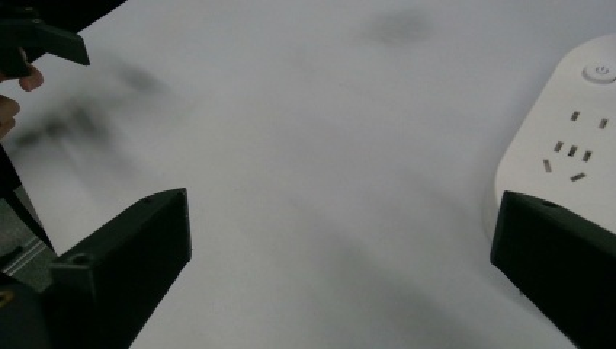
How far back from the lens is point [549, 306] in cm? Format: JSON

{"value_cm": 7.3}

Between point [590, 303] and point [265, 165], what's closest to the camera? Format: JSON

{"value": "point [590, 303]"}

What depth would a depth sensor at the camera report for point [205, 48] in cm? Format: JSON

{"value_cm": 36.2}

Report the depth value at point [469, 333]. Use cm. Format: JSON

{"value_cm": 15.9}

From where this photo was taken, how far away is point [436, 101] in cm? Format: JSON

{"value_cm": 24.0}

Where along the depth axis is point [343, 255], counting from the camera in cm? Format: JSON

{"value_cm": 19.6}

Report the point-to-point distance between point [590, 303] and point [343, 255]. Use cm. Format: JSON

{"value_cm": 13.9}

